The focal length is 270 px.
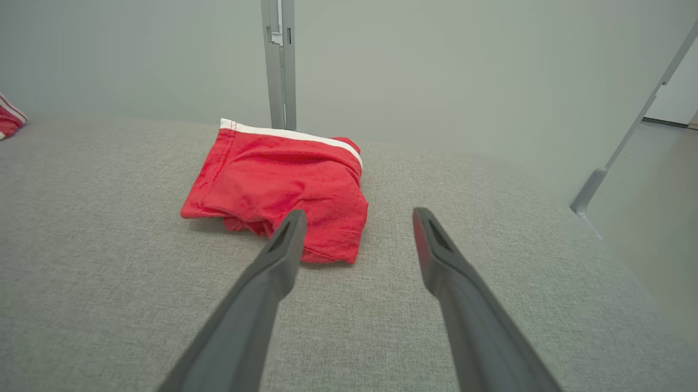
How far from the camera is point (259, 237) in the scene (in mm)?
245

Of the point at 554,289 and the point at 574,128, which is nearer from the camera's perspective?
the point at 554,289

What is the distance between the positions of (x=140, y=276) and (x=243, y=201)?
0.095m

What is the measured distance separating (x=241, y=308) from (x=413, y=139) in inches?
30.69

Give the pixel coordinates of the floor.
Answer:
(654, 218)

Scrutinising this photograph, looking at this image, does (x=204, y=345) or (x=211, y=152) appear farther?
(x=211, y=152)

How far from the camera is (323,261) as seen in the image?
0.716 ft

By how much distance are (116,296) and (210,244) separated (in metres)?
0.072

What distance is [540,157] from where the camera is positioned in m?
0.797

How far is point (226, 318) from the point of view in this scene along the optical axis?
2.49 inches

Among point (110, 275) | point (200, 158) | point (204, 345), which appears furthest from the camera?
point (200, 158)

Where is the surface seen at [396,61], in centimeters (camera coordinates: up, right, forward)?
(33.9, 12.1, 68.0)

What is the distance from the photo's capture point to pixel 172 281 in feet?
0.666

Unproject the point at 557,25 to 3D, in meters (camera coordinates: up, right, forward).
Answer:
(0.397, 0.487, 0.610)

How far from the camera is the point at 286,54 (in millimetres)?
688

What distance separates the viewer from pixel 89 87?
750 mm

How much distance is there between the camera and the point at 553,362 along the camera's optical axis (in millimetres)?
185

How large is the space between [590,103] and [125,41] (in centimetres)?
124.4
